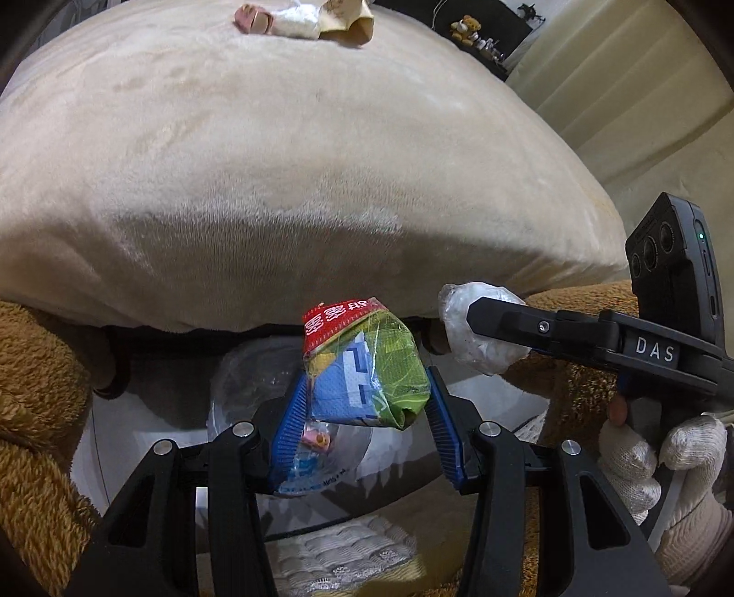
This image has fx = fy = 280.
Query: narrower than 3 inches, the snack wrapper at pixel 365,372?
Result: yes
